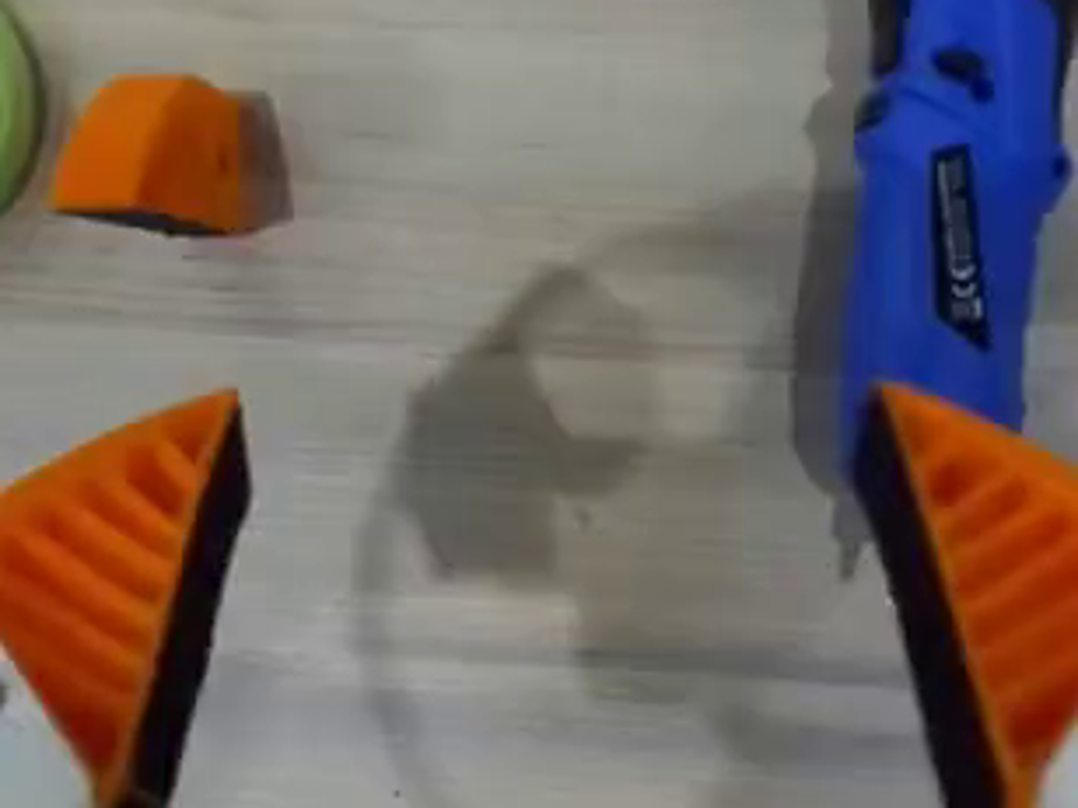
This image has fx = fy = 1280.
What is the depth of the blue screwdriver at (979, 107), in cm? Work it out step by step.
True size ~ 4.9 cm
Opposite edges: (864, 100), (1063, 113)
Size in pixels = sqrt((1063 - 864)**2 + (113 - 100)**2) = 199 px
Distance from the camera = focal length * true size / size in pixels = 1280 * 4.9 / 199 = 31.5 cm
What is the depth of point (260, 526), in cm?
37.4
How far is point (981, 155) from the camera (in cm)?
31.7
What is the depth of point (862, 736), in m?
0.366
